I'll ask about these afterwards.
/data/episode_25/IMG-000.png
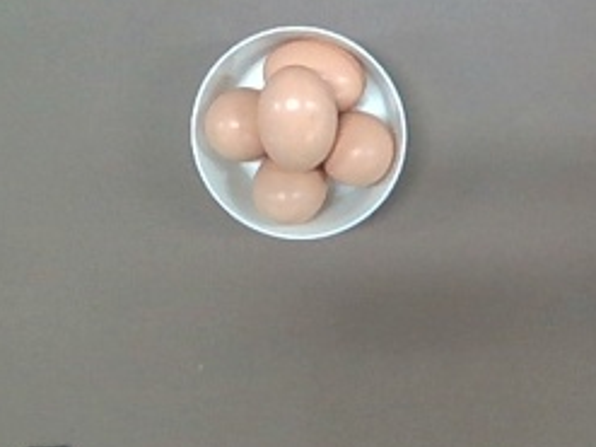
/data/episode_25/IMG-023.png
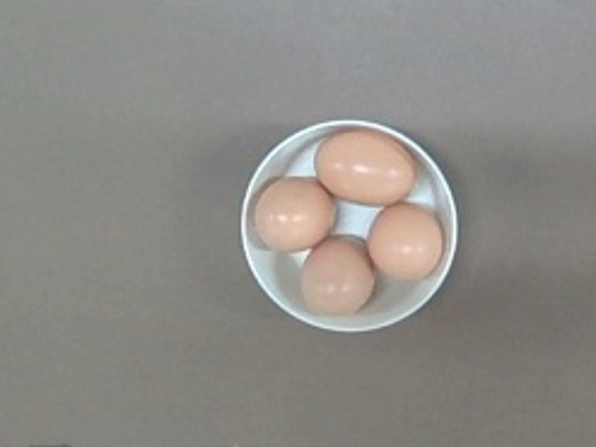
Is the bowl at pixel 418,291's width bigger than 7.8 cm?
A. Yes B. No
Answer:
A
